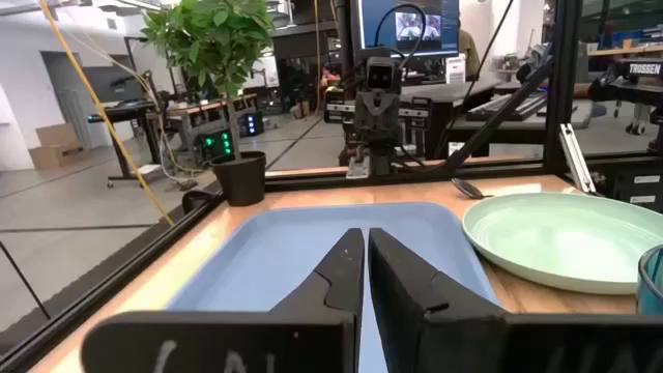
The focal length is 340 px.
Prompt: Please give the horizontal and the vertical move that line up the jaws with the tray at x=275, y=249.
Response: Left: 10.2cm, down: 20.4cm

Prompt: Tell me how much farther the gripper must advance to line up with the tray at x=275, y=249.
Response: 35.4cm

